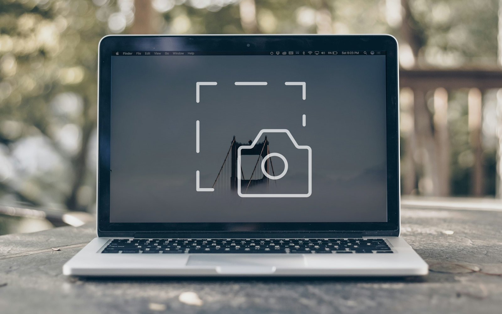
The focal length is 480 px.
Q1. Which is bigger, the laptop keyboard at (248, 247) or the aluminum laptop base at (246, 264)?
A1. The aluminum laptop base

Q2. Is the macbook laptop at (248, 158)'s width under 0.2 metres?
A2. No

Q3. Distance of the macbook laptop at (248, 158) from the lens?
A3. 0.501 metres

